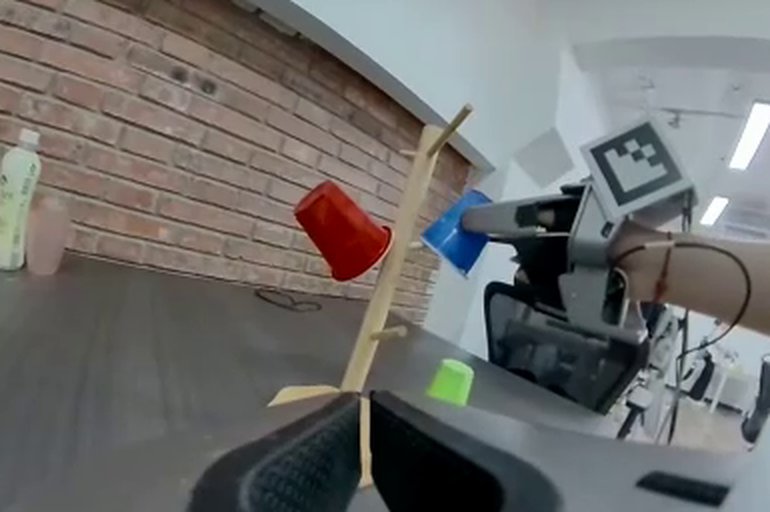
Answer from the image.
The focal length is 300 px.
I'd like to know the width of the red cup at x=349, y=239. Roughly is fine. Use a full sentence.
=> Width-wise, the red cup at x=349, y=239 comes in at 2 inches.
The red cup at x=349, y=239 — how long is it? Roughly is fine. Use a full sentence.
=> Taking its longest dimension, the red cup at x=349, y=239 measures about 3 inches.
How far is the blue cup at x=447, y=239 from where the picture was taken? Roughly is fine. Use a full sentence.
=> From the viewpoint of this photo, the blue cup at x=447, y=239 is 11 inches away.
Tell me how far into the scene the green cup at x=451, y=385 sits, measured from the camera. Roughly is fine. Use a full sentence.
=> The green cup at x=451, y=385 lies at roughly 15 inches from the camera.
